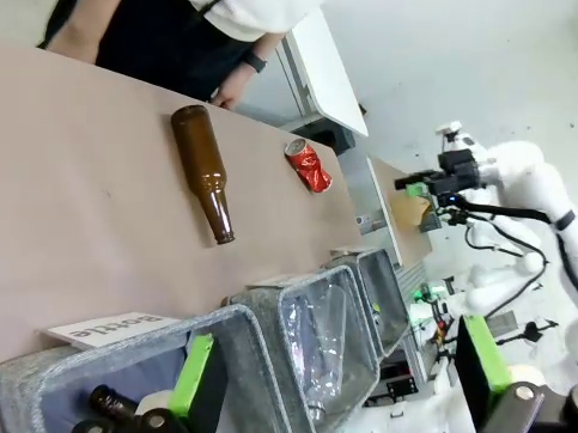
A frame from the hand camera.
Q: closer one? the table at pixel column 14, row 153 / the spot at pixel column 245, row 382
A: the table at pixel column 14, row 153
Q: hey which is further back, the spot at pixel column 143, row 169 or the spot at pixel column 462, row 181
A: the spot at pixel column 462, row 181
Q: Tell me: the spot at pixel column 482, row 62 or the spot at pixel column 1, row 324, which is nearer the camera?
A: the spot at pixel column 1, row 324
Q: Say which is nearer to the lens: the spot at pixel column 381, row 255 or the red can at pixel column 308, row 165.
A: the red can at pixel column 308, row 165
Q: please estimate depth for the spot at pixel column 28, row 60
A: around 0.382 m
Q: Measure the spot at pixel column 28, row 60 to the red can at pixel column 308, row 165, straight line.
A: around 0.616 m
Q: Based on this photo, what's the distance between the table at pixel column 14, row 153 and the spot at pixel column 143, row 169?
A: around 0.179 m
